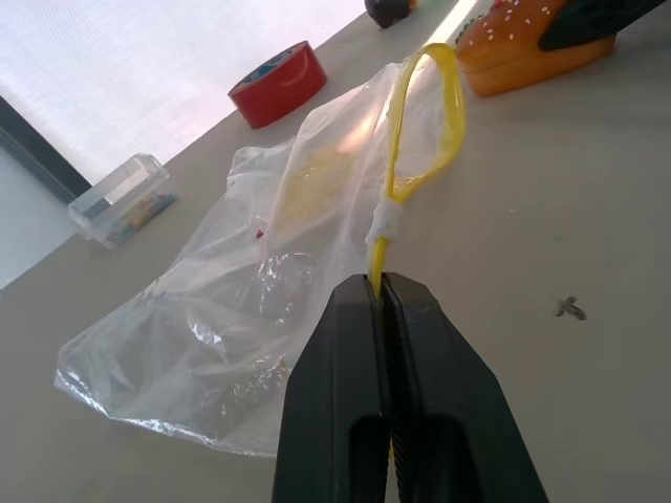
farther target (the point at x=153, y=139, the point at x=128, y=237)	the point at x=153, y=139
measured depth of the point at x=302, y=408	2.5in
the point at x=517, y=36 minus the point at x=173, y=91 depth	-20.0in
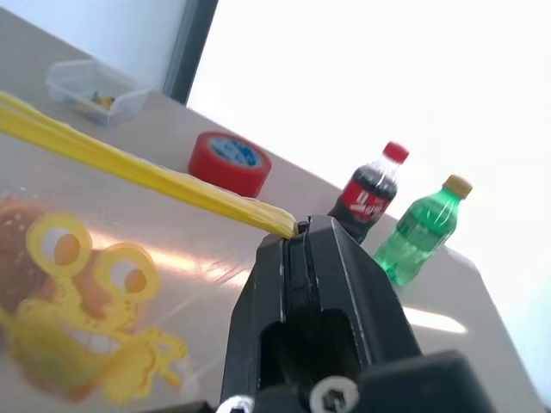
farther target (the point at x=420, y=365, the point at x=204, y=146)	the point at x=204, y=146
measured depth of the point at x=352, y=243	3.0in
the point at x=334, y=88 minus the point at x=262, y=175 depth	12.4in
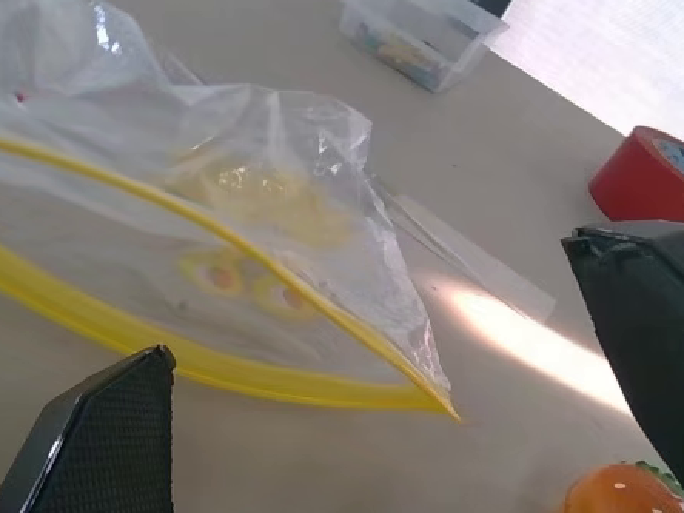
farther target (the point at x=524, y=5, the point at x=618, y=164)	the point at x=524, y=5
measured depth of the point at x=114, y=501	3.0in
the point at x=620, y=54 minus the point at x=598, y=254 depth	25.0in
